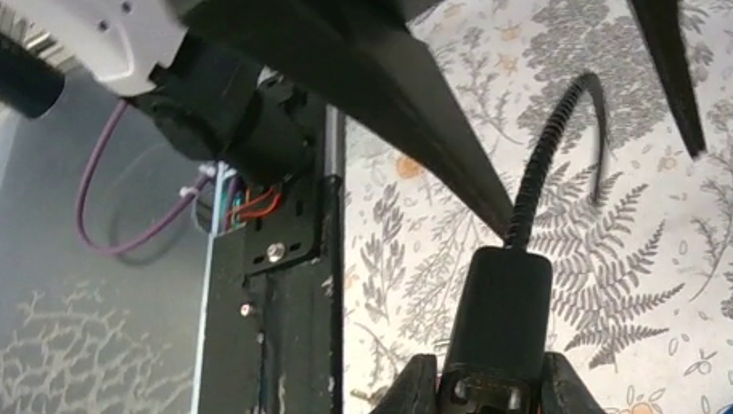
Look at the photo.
Input: distance camera the spot at [372, 40]
Report lengths in centimeters. Answer in JSON.
Output: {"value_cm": 17.9}
Input: closest to cam between the spot at [94, 2] and the spot at [675, 401]? Answer in JSON.
Output: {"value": "spot at [675, 401]"}
Input: Which one's further back, the spot at [238, 206] or the spot at [642, 332]? Answer in JSON.
Output: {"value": "spot at [238, 206]"}
Input: Kindly provide the distance between the spot at [224, 61] and the spot at [372, 40]. Report lengths in centimeters. Answer in JSON.
Output: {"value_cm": 34.8}
Input: Along the viewing direction, how far away is the spot at [663, 400], in centimeters? Answer in JSON.
Output: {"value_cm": 34.4}
Input: Estimate the camera's range to the spot at [224, 61]. Report lengths in centimeters. Answer in JSON.
Output: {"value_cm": 50.9}
